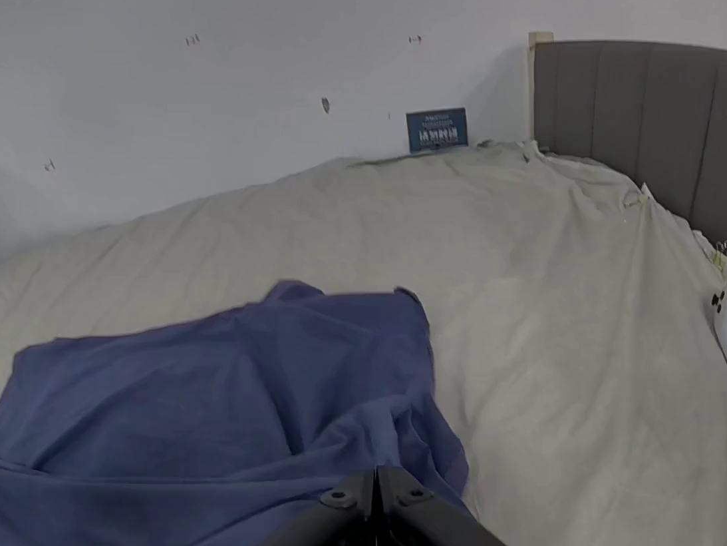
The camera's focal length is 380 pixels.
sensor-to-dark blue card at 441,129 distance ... 1033 mm
